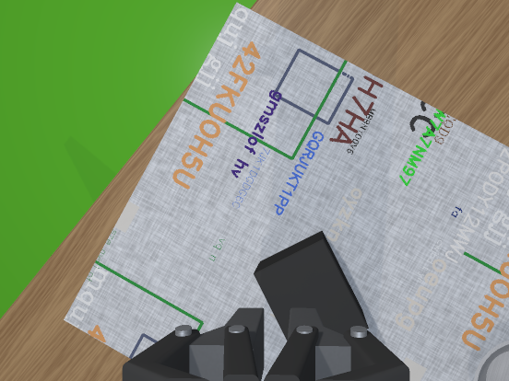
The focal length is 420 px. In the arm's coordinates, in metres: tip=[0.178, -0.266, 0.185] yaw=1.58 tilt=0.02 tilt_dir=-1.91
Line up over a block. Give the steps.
Block: at (309, 285)
Going straight down, the gripper lands at: (298, 235)
Offset right in the image ≈ 0.009 m
Offset up in the image ≈ -0.030 m
Image right, in the arm's axes = (cos(yaw), sin(yaw)) = (cos(1.58), sin(1.58)) = (-0.009, 1.000)
Image up, in the arm's axes = (-sin(yaw), cos(yaw)) = (-1.000, -0.009)
Move = offset right × image right + offset up × image up = 0.009 × (-0.009, 1.000) + (-0.030) × (-1.000, -0.009) = (0.030, 0.009) m
Goal = tip + move = (0.178, -0.266) + (0.030, 0.009) = (0.208, -0.257) m
Distance to move = √(0.030² + 0.009²) = 0.031 m
Lined up to begin with (within 0.02 m)? 0.031 ≥ 0.02, so no
